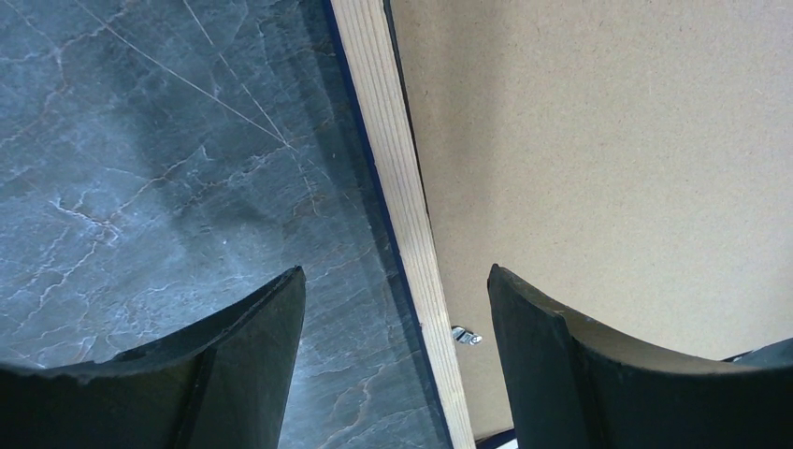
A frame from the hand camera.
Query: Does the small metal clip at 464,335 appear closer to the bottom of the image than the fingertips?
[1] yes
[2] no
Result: 1
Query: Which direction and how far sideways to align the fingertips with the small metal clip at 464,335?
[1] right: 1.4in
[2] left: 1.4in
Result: 1
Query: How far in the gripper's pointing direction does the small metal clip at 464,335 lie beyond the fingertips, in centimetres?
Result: 1.4cm.
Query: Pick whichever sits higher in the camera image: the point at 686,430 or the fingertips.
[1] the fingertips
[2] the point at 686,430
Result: 1
